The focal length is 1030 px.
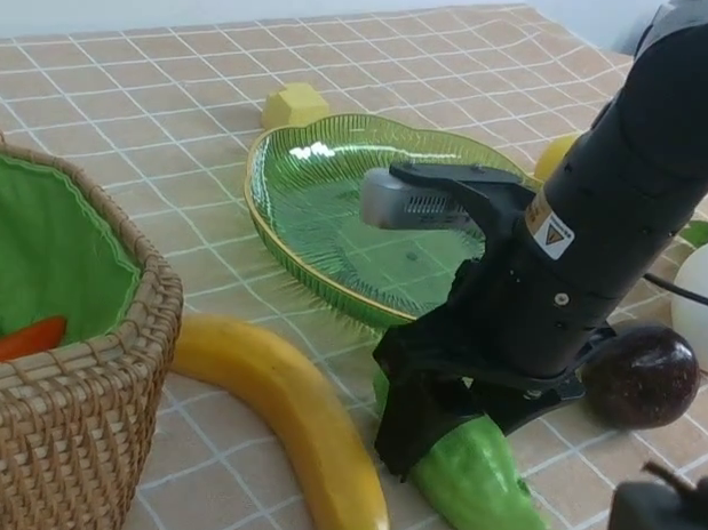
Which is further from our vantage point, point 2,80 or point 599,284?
point 2,80

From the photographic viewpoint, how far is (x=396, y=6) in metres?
1.136

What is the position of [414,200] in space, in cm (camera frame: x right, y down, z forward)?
(2.8, -3.0, 49.1)

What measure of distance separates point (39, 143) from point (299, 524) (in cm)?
36.3

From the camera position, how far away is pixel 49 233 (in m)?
0.453

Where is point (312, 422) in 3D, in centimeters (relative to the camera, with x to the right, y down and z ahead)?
(-2.0, 7.7, 50.5)

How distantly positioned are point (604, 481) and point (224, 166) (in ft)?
1.167

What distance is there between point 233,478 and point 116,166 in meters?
0.297

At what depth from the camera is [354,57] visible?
3.342ft

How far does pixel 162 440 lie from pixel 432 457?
137 mm

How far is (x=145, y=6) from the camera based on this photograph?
0.916 meters

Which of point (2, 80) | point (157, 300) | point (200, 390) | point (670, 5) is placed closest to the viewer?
point (157, 300)

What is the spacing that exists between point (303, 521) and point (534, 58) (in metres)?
0.771

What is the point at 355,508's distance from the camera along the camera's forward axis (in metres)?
0.472

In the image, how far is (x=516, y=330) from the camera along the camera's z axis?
0.455 m

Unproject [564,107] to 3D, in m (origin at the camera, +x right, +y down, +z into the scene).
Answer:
(0.210, -0.157, 1.061)

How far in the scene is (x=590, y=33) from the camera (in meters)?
1.412

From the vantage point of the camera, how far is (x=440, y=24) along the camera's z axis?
1167 mm

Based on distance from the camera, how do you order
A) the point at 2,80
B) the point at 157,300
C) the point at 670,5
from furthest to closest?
1. the point at 670,5
2. the point at 2,80
3. the point at 157,300

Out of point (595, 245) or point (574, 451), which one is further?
point (574, 451)

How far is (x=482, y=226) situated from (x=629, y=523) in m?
0.369

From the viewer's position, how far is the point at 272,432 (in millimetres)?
542

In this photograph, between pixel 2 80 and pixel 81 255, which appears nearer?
pixel 81 255
